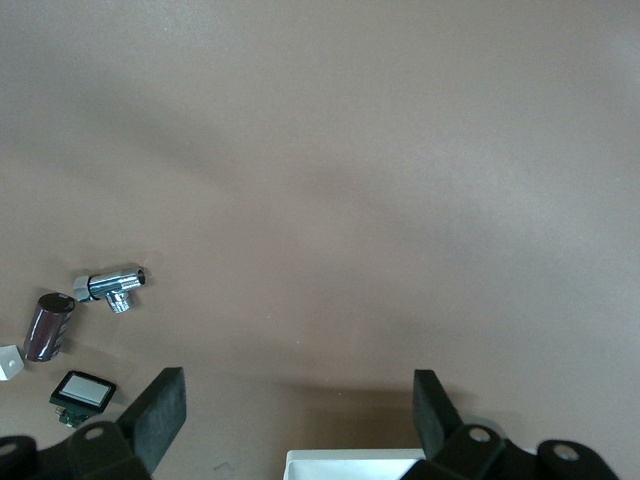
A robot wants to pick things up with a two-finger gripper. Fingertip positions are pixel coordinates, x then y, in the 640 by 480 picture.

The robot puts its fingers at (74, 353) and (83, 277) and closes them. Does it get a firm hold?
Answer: No

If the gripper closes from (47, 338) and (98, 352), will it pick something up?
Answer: No

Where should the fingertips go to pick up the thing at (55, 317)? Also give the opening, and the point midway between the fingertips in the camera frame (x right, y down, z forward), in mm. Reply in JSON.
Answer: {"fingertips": [[27, 315], [80, 331]], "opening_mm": 49, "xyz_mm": [-260, 77, 372]}

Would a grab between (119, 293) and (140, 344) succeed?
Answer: No

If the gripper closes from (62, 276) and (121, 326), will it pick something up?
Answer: No

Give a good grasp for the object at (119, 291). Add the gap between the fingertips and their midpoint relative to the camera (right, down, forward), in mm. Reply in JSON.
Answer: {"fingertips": [[106, 261], [126, 316]], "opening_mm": 59, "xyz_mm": [-196, 43, 365]}

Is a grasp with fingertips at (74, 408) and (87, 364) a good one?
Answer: Yes

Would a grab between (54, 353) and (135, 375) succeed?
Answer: No

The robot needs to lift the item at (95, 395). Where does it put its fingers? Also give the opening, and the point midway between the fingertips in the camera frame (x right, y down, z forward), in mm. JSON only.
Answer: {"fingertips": [[47, 378], [126, 399]], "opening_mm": 80, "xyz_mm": [-245, 151, 401]}

